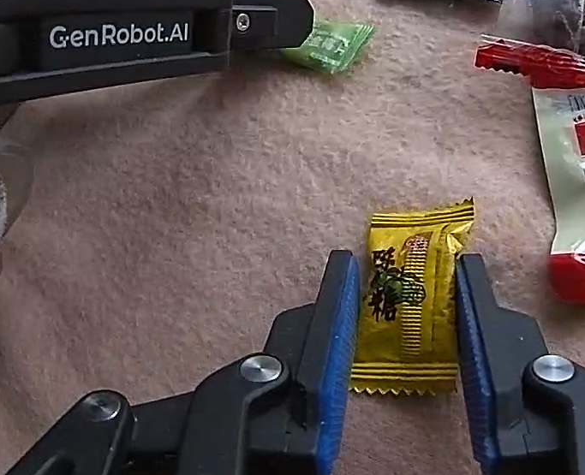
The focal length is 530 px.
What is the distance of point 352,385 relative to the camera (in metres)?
0.117

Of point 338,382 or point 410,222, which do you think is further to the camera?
point 410,222

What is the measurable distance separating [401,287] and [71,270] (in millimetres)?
100

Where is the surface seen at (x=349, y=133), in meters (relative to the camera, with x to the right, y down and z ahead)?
(0.017, -0.031, 0.155)

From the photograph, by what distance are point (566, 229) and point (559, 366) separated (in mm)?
56

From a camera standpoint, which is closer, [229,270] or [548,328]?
[548,328]

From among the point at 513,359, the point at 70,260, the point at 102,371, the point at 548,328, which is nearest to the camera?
the point at 513,359

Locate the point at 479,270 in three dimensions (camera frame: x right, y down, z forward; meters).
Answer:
(0.038, 0.008, 0.105)

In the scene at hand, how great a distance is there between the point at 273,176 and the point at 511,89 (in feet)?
0.260

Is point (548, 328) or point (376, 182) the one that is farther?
point (376, 182)

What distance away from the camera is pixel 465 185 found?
0.137 metres

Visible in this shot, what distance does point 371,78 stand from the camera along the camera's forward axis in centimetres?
16.7

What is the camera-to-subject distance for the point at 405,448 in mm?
108

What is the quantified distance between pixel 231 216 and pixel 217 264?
0.015 m

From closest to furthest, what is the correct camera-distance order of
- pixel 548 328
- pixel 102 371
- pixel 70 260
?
1. pixel 548 328
2. pixel 102 371
3. pixel 70 260

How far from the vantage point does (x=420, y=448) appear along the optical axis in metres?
0.107

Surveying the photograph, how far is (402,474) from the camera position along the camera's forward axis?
0.105 metres

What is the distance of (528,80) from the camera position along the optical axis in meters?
0.151

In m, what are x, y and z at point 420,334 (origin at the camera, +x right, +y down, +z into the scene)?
(0.027, 0.022, 0.111)

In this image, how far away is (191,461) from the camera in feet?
0.217

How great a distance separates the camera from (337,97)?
0.166 m

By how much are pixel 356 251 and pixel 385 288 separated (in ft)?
0.066

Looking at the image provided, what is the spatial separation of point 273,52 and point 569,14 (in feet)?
0.340
